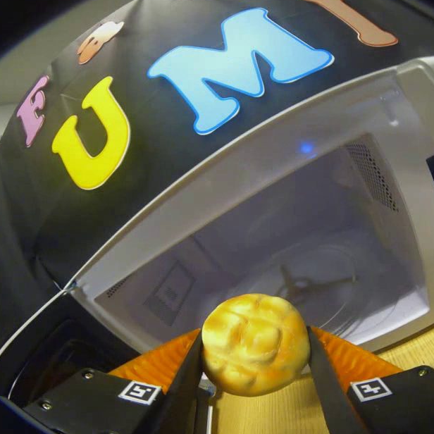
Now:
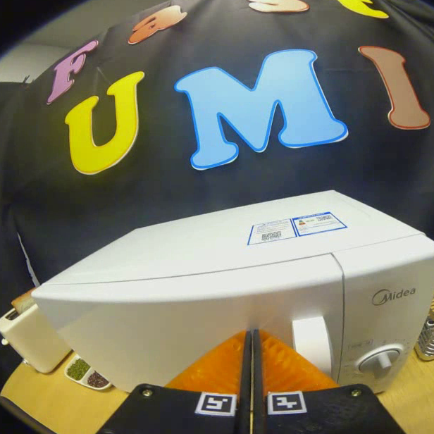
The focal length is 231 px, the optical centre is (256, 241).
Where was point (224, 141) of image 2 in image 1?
[220, 99]
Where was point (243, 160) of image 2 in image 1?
[247, 109]
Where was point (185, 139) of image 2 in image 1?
[180, 113]
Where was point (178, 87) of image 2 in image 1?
[151, 74]
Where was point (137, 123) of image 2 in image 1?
[126, 118]
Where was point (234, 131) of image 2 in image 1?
[226, 87]
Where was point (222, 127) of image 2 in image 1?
[213, 88]
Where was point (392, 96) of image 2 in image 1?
[351, 24]
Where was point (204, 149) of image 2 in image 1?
[203, 114]
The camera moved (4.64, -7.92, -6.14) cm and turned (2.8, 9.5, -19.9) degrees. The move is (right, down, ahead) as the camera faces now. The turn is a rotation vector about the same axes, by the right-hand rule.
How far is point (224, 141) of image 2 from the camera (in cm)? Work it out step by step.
Match in image 1: (220, 99)
Lens distortion: too large to triangulate
Depth ≈ 46.0 cm
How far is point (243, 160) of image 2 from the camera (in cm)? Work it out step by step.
Match in image 1: (247, 109)
Lens distortion: too large to triangulate
Depth ≈ 47.2 cm
